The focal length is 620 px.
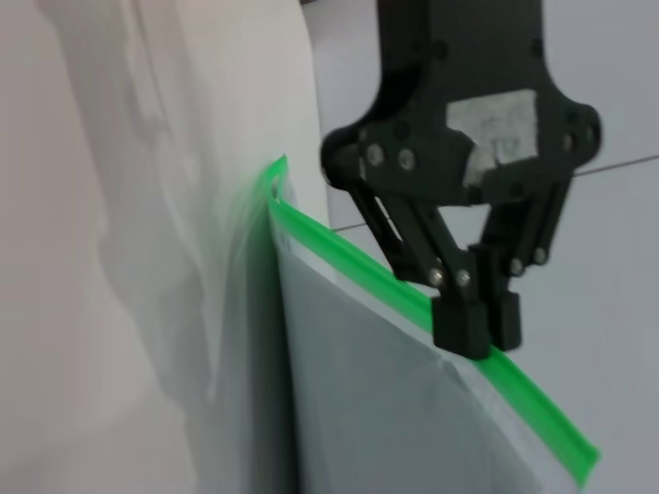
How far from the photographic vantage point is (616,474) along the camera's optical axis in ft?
1.510

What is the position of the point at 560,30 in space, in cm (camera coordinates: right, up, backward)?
(20.1, 19.6, -56.5)

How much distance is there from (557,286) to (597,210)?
7.1 cm

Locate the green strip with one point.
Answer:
(391, 293)

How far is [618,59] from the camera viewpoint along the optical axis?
0.547 meters

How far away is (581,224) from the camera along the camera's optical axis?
51.0 centimetres

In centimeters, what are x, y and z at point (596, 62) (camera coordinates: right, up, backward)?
(22.7, 16.3, -55.0)

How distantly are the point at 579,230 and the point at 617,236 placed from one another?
2.9 centimetres

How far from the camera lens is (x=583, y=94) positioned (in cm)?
54.6

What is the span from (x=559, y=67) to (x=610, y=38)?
0.049m

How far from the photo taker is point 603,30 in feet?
1.824

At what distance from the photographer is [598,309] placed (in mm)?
490

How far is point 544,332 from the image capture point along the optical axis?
1.625 ft

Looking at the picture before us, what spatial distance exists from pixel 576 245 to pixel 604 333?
0.073 metres

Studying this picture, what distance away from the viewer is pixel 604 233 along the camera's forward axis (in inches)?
19.83
